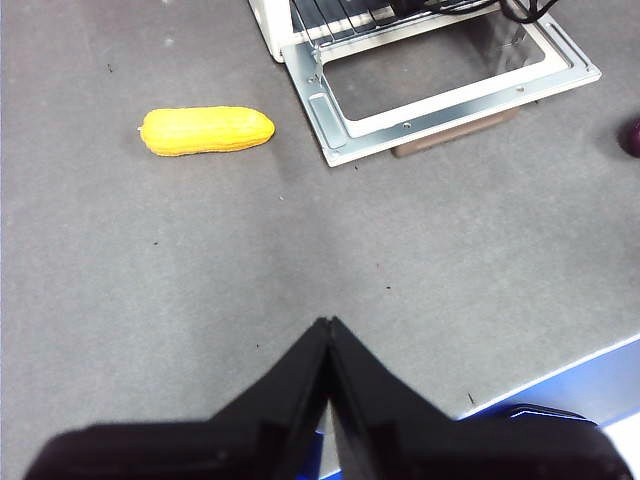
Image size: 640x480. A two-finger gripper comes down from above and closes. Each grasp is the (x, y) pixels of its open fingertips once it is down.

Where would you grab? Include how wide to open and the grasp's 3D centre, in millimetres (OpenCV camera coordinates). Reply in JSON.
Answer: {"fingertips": [[208, 106], [214, 169]], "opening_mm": 83, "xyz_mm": [-124, -112, 488]}

